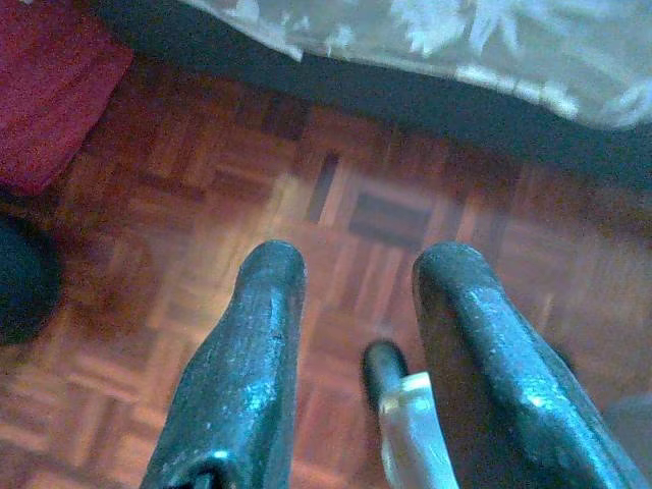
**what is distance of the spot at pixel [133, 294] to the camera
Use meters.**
0.718 meters.

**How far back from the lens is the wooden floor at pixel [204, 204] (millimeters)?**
731 millimeters.

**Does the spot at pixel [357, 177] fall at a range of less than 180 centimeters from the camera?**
Yes.

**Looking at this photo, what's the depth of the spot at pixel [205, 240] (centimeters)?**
71.9 centimeters.

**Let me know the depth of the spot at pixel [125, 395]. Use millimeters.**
695 millimeters.

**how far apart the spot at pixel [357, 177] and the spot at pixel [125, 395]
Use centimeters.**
54.2 centimeters.

